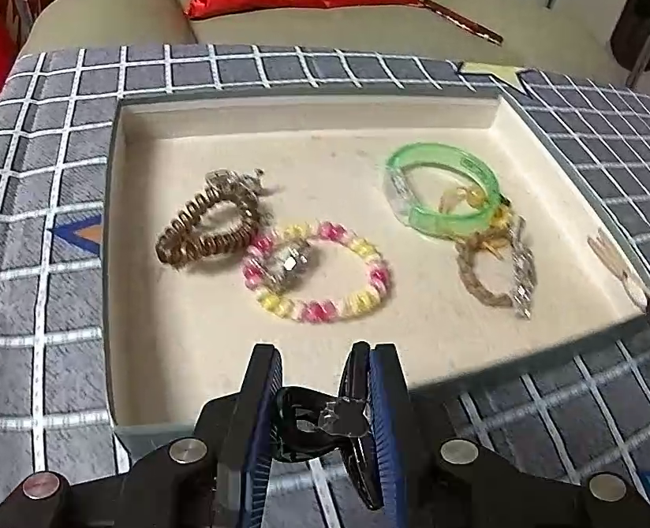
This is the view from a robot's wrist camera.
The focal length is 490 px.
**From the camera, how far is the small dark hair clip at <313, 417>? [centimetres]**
11.4

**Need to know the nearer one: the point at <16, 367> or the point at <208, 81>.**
point at <16, 367>

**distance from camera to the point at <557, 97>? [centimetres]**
45.1

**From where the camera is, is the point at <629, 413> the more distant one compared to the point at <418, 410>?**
yes

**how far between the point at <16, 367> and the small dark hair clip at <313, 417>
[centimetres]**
16.3

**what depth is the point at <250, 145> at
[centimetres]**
31.1

